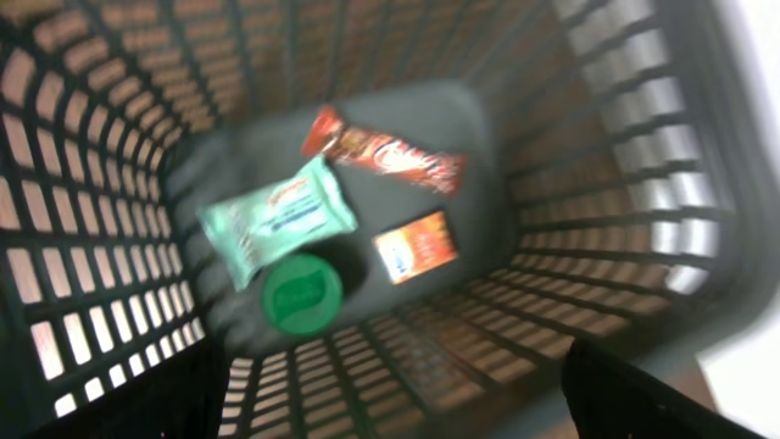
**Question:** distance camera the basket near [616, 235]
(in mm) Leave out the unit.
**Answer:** 333

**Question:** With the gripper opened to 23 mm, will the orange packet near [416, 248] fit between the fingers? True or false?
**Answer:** false

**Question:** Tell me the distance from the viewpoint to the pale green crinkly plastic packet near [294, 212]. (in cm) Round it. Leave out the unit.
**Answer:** 38

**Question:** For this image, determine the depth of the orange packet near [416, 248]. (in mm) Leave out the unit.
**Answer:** 406

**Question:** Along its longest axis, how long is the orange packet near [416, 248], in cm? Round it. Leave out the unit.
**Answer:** 7

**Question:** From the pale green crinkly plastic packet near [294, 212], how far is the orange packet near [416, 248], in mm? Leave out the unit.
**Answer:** 126

